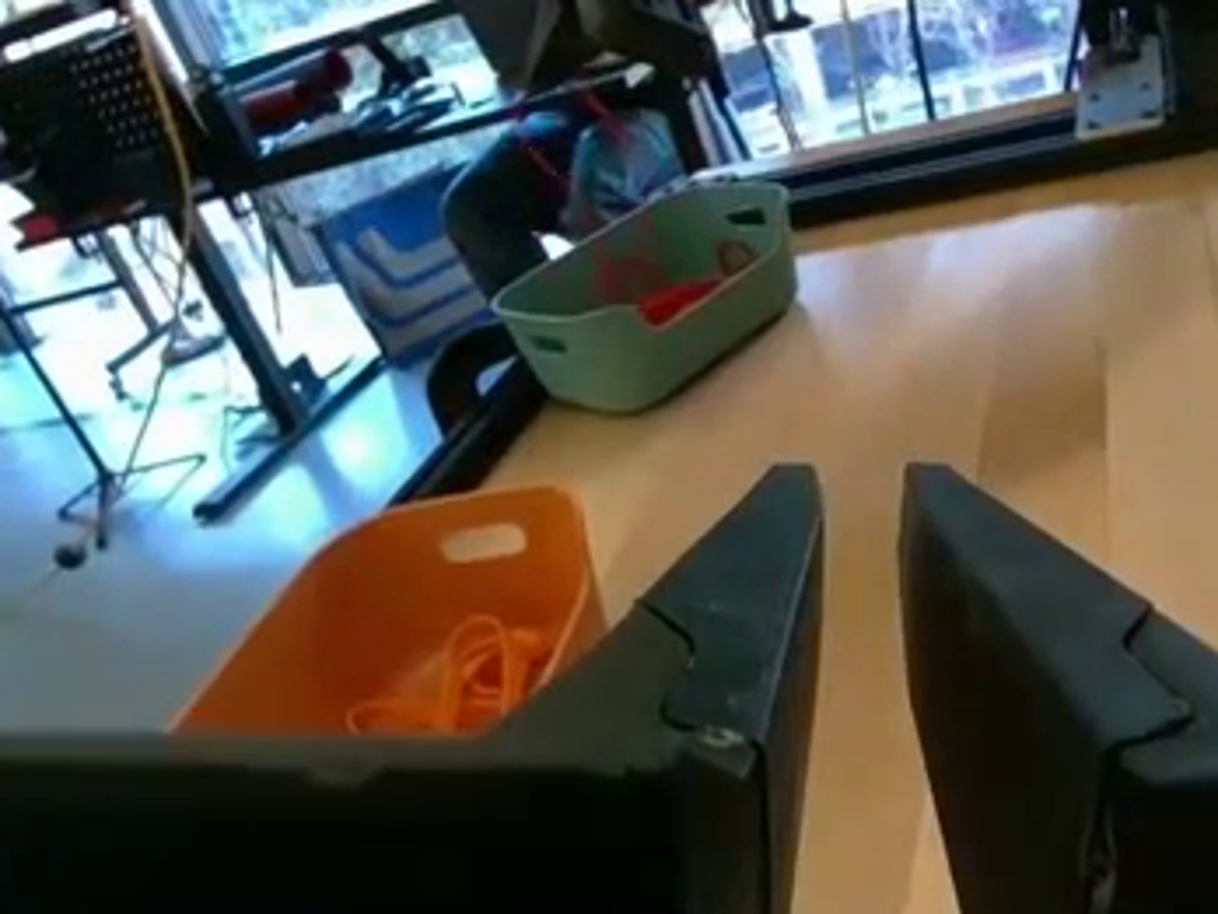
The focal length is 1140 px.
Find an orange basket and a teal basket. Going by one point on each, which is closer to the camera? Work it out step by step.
Orange basket: pixel (453, 579), depth ~ 39.4 cm
Teal basket: pixel (617, 358), depth ~ 52.8 cm
Comparison: 39.4 < 52.8
Closer: orange basket
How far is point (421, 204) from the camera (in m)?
2.876
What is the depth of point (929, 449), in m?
0.440
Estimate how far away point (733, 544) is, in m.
0.085
